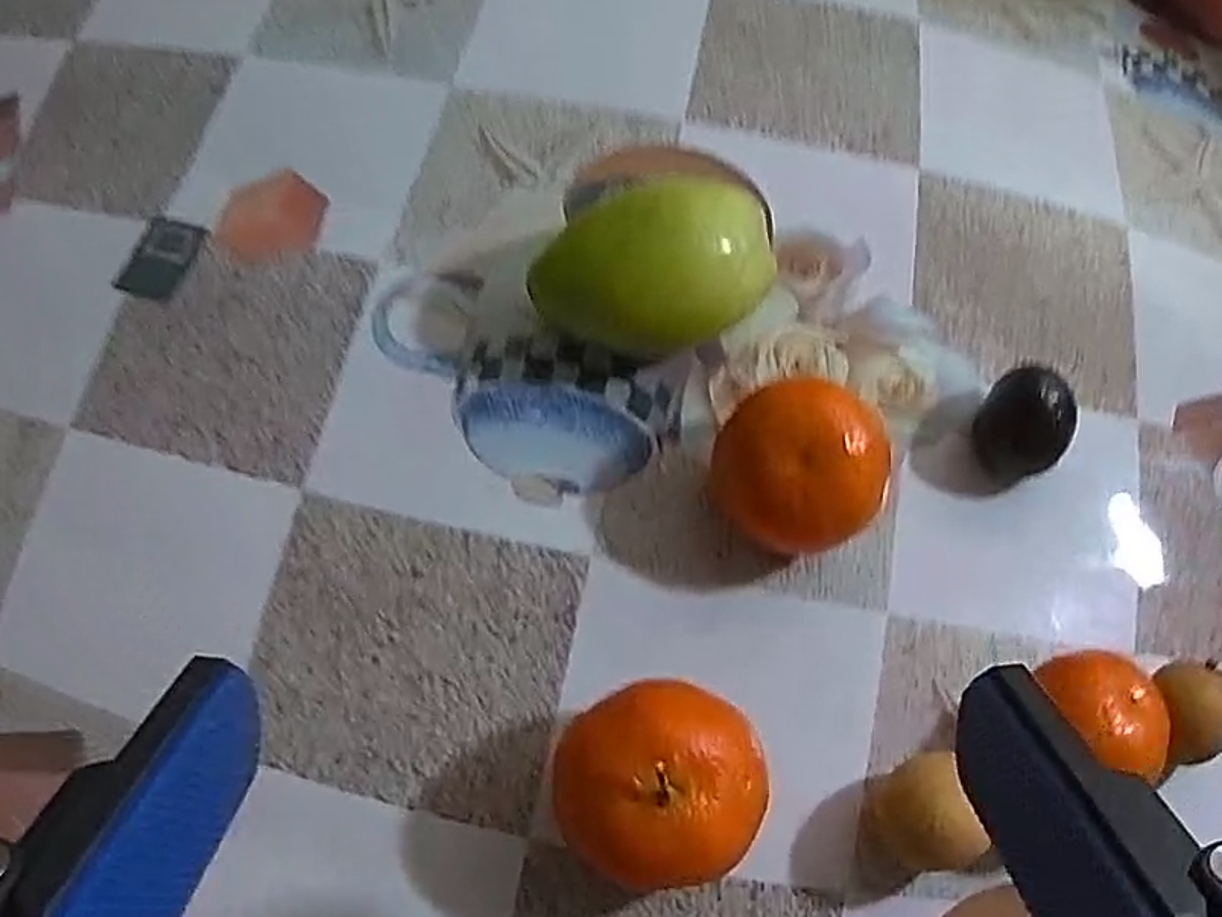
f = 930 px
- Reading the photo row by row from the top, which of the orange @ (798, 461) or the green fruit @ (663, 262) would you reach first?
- the green fruit
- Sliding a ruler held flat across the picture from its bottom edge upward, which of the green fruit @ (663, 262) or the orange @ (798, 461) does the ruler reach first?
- the orange
